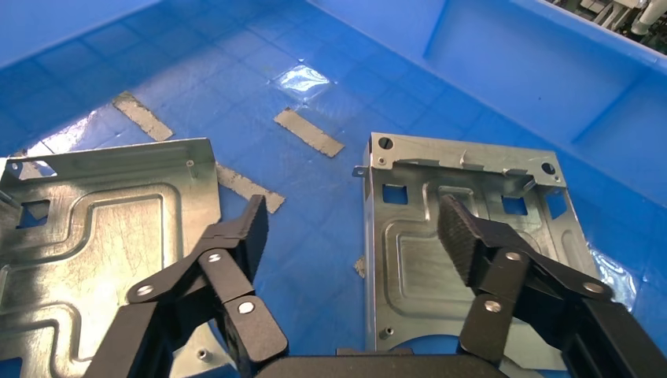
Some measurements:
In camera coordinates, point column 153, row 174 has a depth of 9.7 inches.
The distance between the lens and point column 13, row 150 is 9.6 inches.
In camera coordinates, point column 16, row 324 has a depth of 7.3 inches.
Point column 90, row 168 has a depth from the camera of 9.2 inches.
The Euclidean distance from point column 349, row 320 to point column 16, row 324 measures 7.3 inches.
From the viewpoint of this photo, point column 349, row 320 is 8.6 inches away.
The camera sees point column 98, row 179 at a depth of 9.4 inches.
